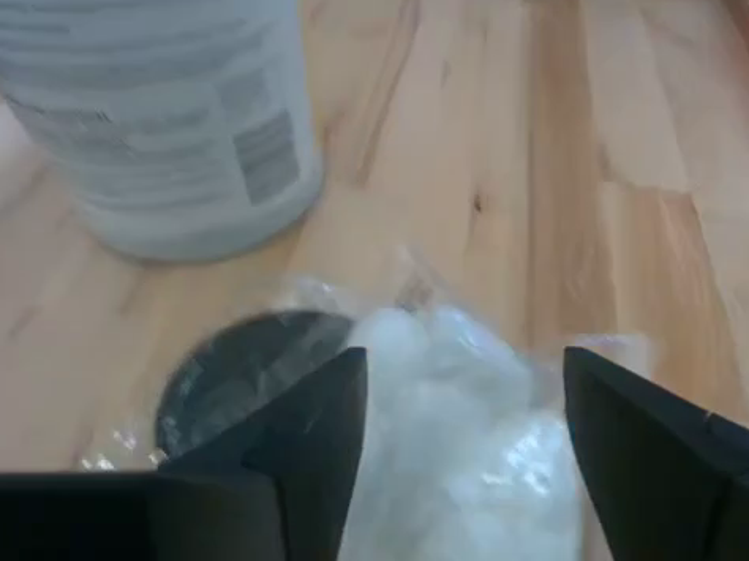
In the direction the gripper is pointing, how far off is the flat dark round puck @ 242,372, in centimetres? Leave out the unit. 5.4
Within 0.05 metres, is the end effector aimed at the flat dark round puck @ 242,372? no
